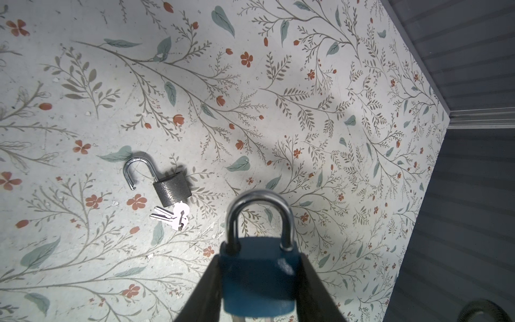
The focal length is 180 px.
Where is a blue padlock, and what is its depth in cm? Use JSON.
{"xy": [260, 262], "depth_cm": 7.6}
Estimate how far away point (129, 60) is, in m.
0.175
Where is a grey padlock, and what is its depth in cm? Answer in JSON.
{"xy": [172, 188], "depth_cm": 19.6}
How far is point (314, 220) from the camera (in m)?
0.320
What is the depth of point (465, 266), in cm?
44.4
